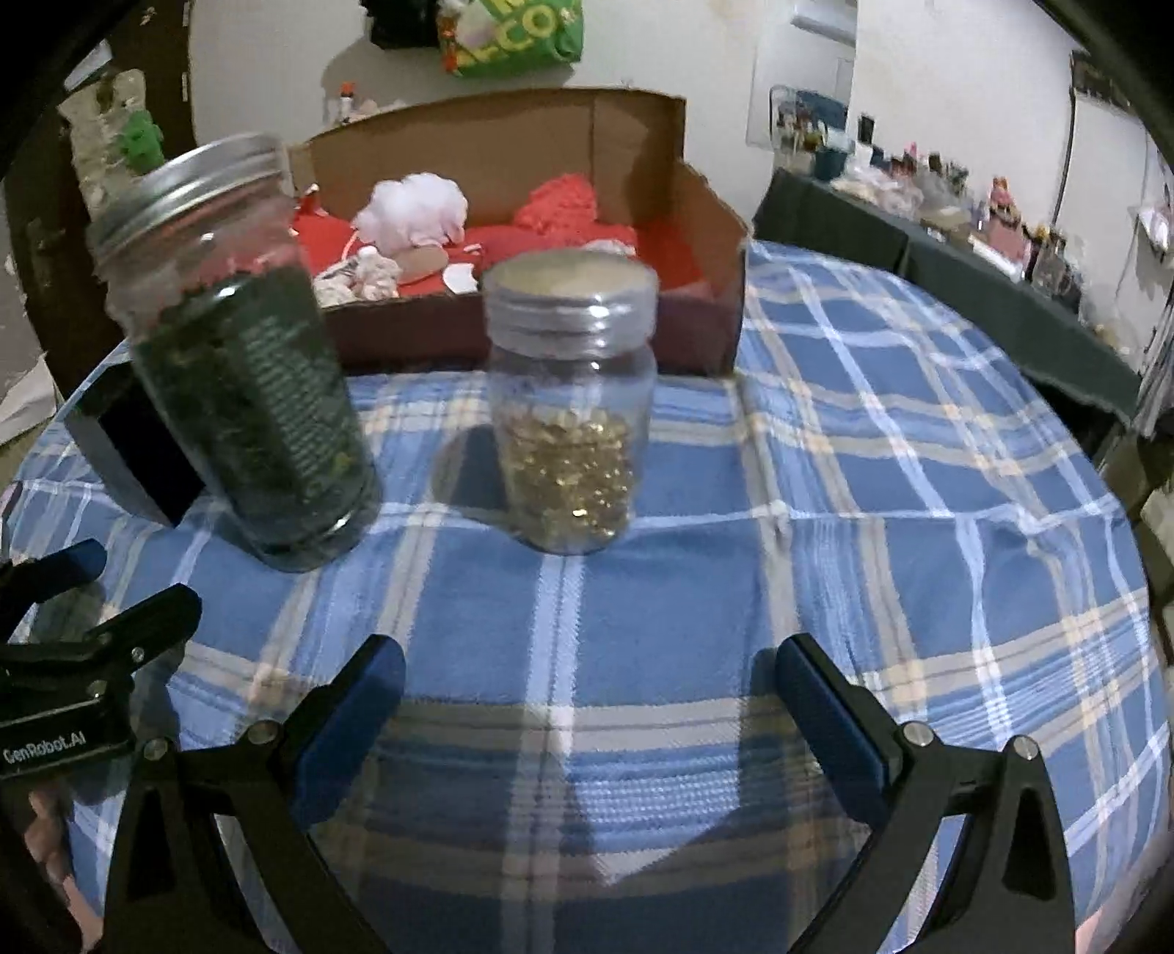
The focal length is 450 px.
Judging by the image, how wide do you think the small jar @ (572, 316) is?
41 millimeters.
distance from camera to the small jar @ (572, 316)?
86 millimeters.
